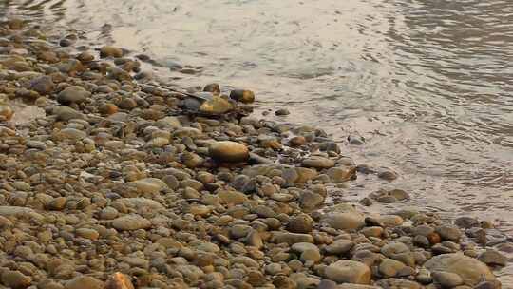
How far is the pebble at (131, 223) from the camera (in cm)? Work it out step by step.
Endpoints: (111, 223), (149, 220)
Physical size ≈ 20.9 cm
Size in the image = √((149 - 111)² + (223 - 220)²) = 38 px
Focal length ≈ 1350 px
Depth = focal length · physical size / size in the image = 1350 · 20.9 / 38 = 742.5 cm
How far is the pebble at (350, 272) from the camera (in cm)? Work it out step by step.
Endpoints: (323, 270), (371, 273)
Physical size ≈ 23.3 cm
Size in the image = √((371 - 323)² + (273 - 270)²) = 48 px
Depth = focal length · physical size / size in the image = 1350 · 23.3 / 48 = 655.3 cm
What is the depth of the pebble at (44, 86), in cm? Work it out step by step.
Endpoints: (30, 85), (55, 85)
Physical size ≈ 21.4 cm
Size in the image = 55 - 30 = 25 px
Depth = focal length · physical size / size in the image = 1350 · 21.4 / 25 = 1155.6 cm
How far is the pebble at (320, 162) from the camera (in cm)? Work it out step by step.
Endpoints: (302, 160), (334, 164)
Physical size ≈ 22.4 cm
Size in the image = √((334 - 302)² + (164 - 160)²) = 32 px
Depth = focal length · physical size / size in the image = 1350 · 22.4 / 32 = 945.0 cm
